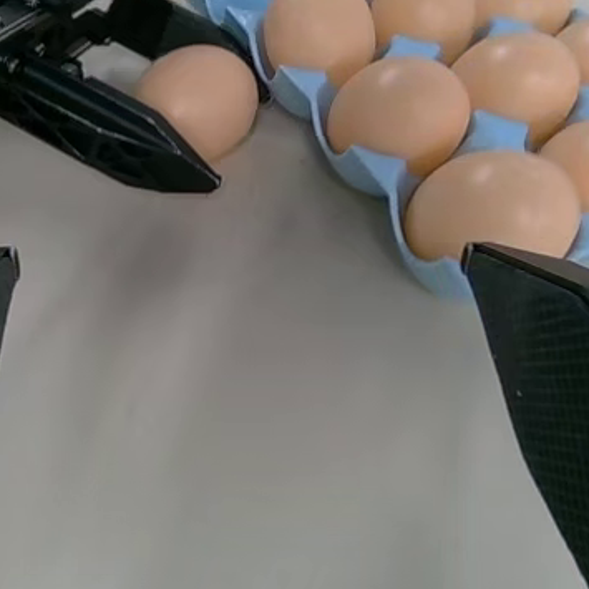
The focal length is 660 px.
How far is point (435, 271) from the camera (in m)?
0.199
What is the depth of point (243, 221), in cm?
23.6
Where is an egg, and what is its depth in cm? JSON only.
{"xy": [513, 199], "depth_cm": 19.1}
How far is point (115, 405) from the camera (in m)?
0.183
